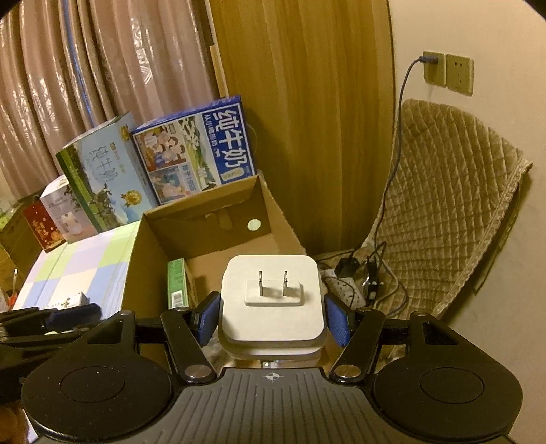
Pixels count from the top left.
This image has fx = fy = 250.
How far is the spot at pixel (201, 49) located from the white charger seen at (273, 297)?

144.0 cm.

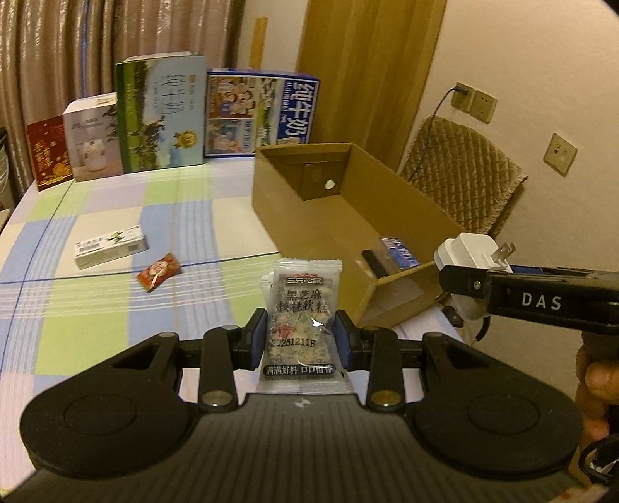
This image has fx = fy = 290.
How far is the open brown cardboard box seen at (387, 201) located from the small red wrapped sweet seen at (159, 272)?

40.9 cm.

